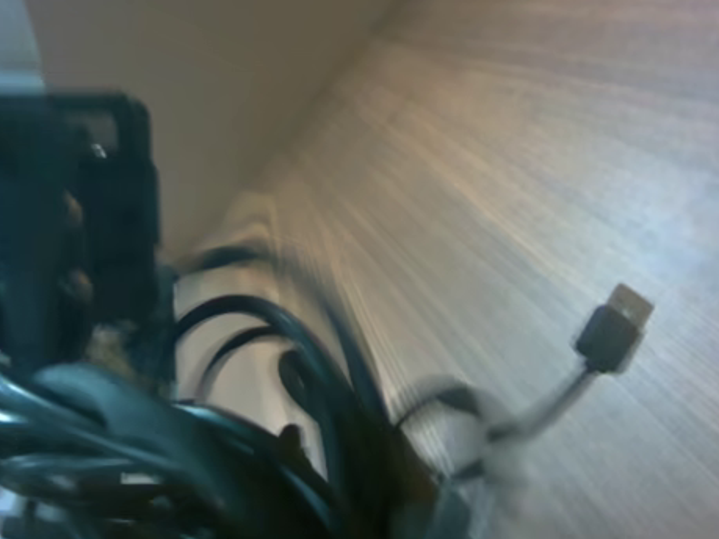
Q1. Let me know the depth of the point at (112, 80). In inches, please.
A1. 27.8 inches

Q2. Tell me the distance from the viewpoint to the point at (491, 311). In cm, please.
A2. 35.3 centimetres

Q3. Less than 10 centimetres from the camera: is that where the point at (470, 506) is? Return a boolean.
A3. False

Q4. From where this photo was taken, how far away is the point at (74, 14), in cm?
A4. 65.6 centimetres

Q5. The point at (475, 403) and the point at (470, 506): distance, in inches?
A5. 2.4 inches

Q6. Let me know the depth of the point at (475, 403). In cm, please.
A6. 32.7 centimetres

